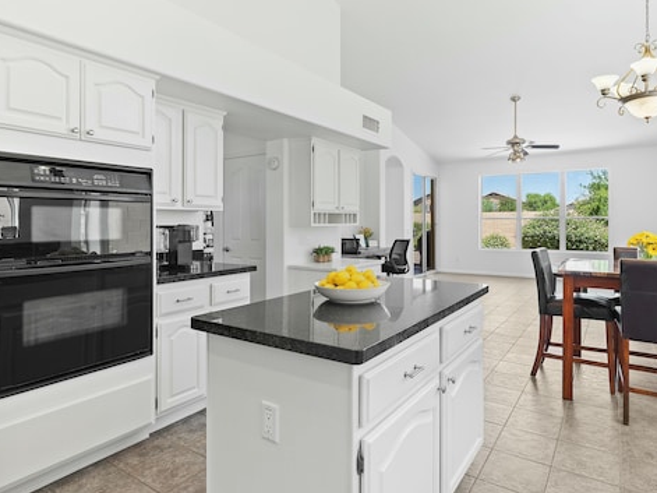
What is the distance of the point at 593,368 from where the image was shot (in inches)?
139

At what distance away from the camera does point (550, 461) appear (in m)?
2.17

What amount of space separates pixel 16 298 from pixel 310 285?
8.57 ft

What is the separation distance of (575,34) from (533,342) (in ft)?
11.1

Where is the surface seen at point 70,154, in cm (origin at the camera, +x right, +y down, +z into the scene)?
(-126, -45, 218)

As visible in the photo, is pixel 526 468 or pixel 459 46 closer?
pixel 526 468

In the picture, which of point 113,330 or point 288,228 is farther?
point 288,228

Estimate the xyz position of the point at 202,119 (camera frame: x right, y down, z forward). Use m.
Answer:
(-0.92, -0.94, 3.21)

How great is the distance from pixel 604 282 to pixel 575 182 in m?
6.66

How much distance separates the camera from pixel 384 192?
8029 millimetres

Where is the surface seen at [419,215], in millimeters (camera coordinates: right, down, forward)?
(2079, -700, 9469)

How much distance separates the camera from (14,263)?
2.00m

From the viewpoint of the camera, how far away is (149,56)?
245cm

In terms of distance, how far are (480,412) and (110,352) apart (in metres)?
1.94

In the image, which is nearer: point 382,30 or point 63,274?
point 63,274

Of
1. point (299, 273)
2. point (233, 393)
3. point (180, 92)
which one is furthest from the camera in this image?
point (299, 273)

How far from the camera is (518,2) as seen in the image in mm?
4063

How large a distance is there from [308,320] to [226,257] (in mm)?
3649

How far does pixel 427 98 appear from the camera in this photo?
21.0 feet

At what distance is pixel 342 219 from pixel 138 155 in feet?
8.86

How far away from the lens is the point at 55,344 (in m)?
2.14

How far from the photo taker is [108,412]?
2.33 metres

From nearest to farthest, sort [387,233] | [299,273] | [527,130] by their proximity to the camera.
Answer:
[299,273] < [527,130] < [387,233]
